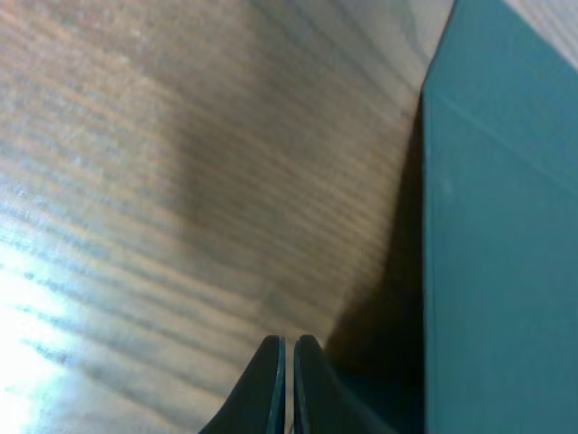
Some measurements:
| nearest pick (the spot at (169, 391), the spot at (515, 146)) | spot at (169, 391) |
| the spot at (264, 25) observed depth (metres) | 0.18 |
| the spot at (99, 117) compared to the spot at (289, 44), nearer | spot at (99, 117) |
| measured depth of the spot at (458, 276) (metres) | 0.20 |
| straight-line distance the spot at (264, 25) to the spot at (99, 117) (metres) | 0.09 |
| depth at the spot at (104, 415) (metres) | 0.17 |
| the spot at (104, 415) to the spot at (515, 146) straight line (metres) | 0.26 |
